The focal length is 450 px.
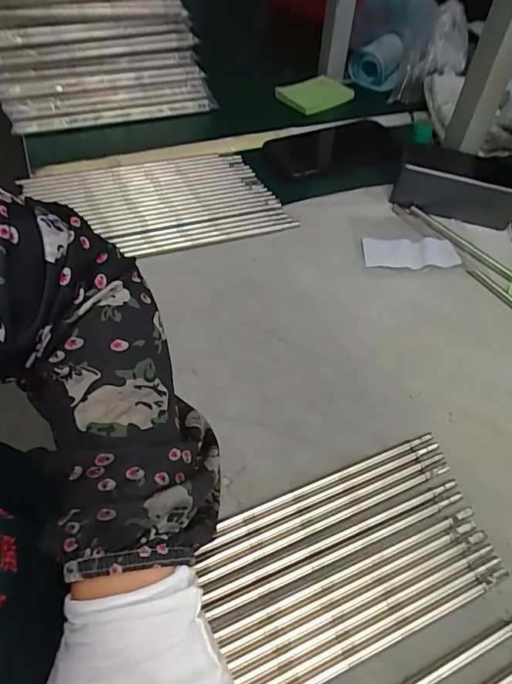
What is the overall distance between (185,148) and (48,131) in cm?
18.1

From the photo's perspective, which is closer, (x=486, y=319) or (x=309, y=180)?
(x=486, y=319)

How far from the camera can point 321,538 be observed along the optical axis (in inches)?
10.69

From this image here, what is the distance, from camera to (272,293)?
1.370ft

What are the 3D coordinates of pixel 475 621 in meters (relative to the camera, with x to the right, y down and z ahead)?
(0.128, 0.162, 0.246)

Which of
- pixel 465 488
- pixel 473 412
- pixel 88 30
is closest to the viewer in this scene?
pixel 465 488

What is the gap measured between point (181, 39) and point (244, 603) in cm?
66.9

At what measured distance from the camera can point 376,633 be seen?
0.24 meters

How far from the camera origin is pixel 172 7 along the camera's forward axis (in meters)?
0.59

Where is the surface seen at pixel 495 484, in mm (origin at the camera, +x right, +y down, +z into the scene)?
(167, 100, 300)

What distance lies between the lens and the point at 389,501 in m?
0.29

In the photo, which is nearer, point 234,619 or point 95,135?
point 234,619

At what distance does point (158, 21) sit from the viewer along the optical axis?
1.995 ft

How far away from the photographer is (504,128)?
0.60 metres

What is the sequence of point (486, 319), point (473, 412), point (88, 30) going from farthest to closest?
1. point (88, 30)
2. point (486, 319)
3. point (473, 412)

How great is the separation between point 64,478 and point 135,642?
0.08 metres

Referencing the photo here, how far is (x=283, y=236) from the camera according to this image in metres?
0.47

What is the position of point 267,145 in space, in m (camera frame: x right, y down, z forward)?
(0.016, -0.251, 0.587)

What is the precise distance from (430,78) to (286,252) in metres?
0.42

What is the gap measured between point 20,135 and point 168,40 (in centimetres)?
23.1

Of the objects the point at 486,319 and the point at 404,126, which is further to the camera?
the point at 404,126

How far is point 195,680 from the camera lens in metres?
0.20

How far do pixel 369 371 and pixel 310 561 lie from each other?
156mm
